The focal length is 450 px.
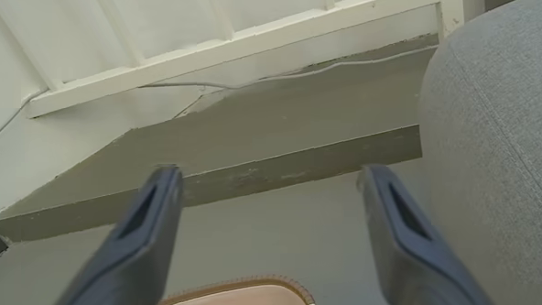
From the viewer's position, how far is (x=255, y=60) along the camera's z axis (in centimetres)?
108.1

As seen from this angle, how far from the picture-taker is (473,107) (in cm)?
39.2

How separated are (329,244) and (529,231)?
449 mm

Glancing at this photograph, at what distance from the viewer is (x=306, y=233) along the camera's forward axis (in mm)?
759

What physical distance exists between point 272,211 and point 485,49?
496mm

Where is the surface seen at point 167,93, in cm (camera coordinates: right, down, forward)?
(-26.2, -14.9, 113.4)

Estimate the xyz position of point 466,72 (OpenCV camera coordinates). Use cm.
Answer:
(18.2, -7.4, 42.3)

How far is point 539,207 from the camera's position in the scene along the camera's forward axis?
29.1 centimetres

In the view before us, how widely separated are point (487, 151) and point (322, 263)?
15.44 inches

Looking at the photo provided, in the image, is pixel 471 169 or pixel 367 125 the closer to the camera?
pixel 471 169

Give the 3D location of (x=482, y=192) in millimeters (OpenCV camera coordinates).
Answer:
(164, 31, 356)

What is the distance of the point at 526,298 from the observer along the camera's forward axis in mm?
286

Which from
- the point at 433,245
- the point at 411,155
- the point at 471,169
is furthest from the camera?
the point at 411,155

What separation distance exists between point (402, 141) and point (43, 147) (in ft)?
2.513

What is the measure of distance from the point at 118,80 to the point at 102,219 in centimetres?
29.4

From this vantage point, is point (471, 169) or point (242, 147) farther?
point (242, 147)

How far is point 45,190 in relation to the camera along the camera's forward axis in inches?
39.28

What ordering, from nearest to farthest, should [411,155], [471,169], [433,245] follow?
[433,245] → [471,169] → [411,155]

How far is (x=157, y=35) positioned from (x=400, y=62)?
1.882 ft

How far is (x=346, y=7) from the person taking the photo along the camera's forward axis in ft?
2.624

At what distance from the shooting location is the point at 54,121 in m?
0.989

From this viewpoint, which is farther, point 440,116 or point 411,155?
point 411,155

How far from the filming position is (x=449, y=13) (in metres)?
0.802
